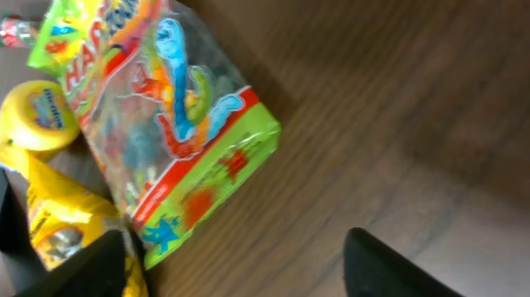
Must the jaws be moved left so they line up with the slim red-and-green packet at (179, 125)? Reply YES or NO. YES
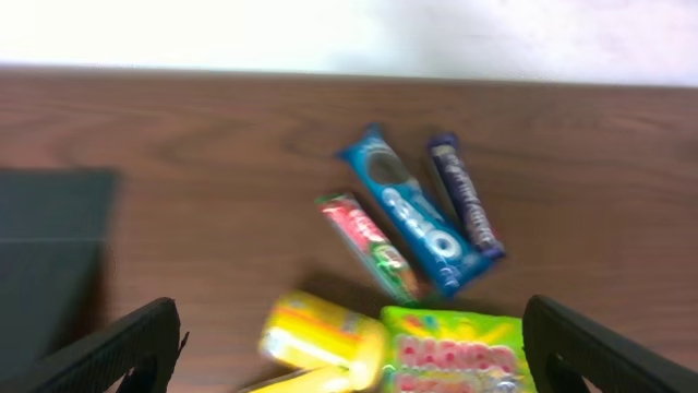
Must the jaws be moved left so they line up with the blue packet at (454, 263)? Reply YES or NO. NO
